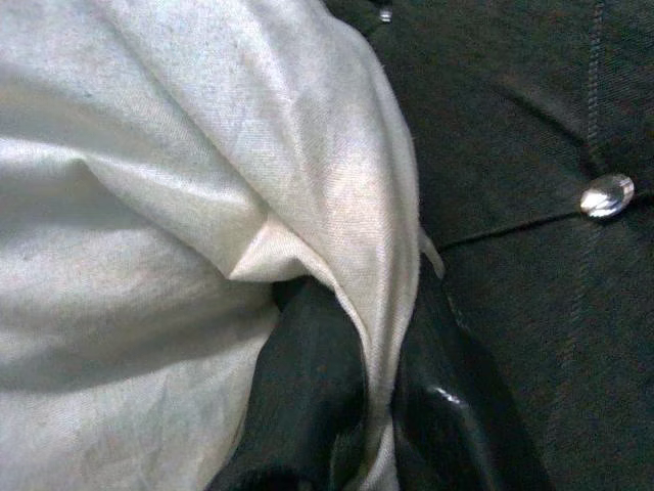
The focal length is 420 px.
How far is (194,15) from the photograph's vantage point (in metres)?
0.071

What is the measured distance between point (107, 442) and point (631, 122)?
22.1 cm

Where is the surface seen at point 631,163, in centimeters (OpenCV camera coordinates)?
(13.3, -3.4, 18.3)

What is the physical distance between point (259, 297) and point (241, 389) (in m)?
0.018

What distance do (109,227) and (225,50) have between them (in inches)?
1.46

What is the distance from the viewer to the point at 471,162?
261 millimetres

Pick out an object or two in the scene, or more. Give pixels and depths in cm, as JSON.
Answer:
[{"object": "silver button", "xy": [608, 194], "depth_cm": 19.0}]

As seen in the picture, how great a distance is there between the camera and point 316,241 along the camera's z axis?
68 millimetres

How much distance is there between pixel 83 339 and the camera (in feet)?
0.233

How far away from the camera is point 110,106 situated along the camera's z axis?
0.071m

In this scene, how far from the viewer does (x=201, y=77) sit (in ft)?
0.227

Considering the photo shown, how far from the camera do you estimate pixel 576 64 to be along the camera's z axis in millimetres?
204

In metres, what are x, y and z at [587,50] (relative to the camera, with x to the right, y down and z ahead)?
(0.124, -0.091, 0.200)

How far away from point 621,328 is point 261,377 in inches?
7.19

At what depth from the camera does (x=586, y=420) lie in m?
0.191

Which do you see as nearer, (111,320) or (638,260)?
(111,320)

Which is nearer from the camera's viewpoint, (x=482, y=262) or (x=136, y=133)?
(x=136, y=133)

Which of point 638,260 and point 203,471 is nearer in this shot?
point 203,471
